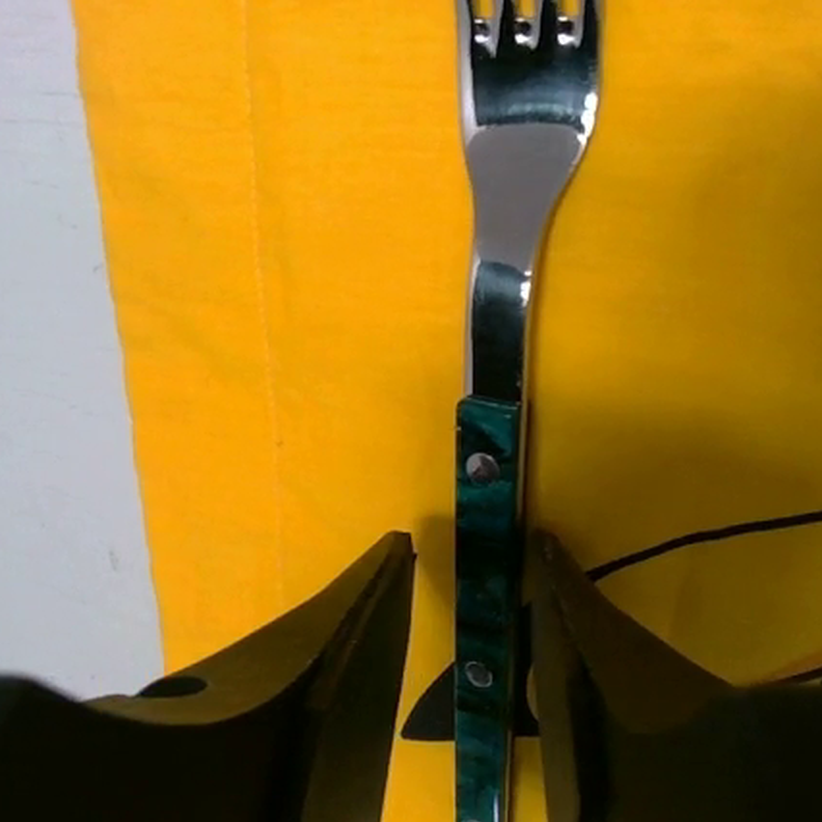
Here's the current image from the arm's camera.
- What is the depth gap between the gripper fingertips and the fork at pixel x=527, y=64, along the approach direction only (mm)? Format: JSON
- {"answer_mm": 37}
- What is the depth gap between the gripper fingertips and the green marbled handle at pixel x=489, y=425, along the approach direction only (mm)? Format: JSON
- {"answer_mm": 8}
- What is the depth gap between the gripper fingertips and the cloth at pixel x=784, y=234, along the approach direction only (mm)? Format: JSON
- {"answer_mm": 14}
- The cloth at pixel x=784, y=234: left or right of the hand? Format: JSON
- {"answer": "right"}
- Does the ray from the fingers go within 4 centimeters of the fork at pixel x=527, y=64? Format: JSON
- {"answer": false}
